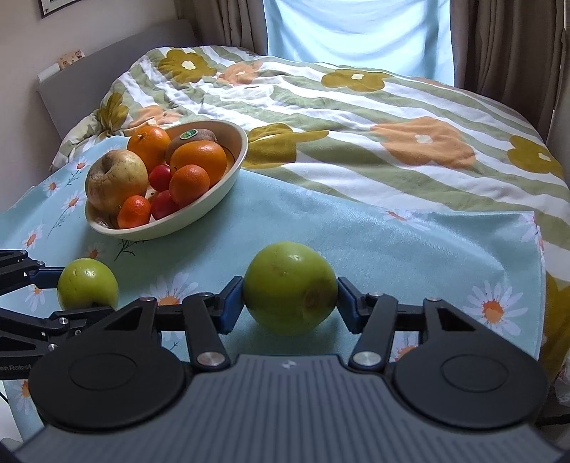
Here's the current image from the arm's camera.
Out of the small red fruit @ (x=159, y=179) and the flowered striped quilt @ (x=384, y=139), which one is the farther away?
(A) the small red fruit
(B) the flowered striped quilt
B

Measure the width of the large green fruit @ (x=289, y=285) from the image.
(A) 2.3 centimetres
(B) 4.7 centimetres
B

